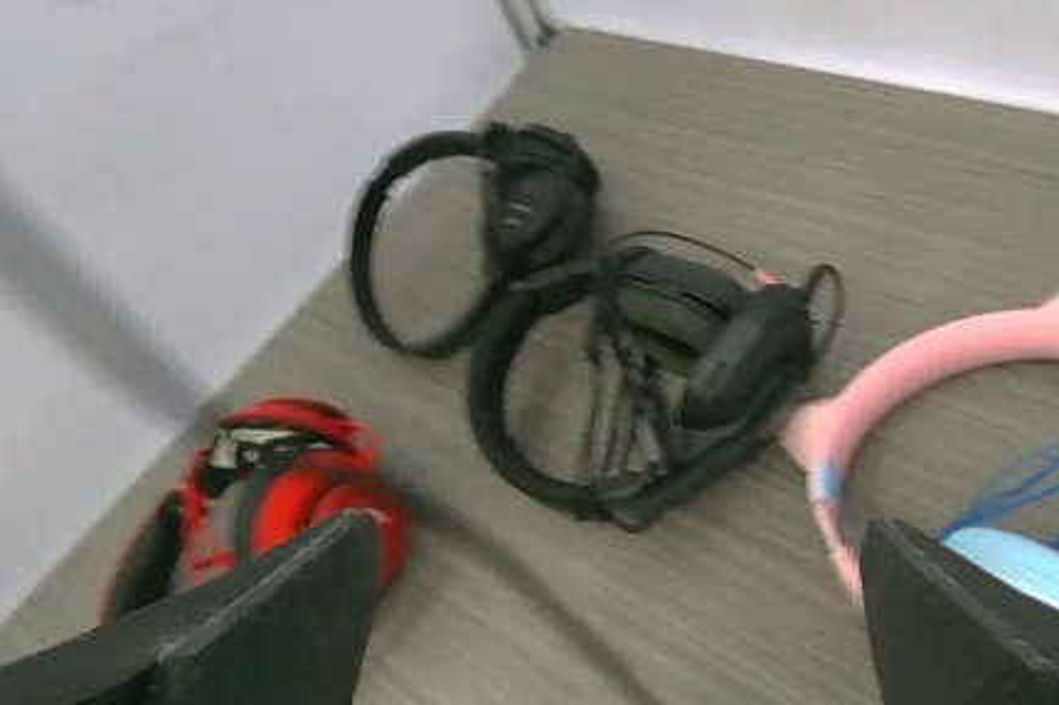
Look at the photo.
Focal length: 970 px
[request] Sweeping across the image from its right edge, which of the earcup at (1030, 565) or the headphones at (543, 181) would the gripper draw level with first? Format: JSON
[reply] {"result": "the earcup"}
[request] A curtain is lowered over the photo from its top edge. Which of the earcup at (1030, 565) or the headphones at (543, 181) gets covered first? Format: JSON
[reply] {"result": "the headphones"}
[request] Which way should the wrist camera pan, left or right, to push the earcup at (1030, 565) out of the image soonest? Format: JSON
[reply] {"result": "left"}
